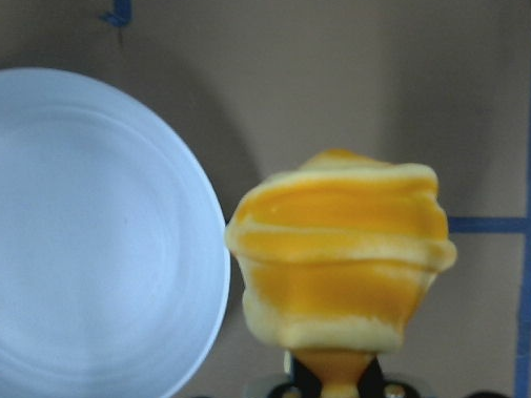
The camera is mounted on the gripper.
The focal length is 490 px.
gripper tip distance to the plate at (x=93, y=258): 18 centimeters.
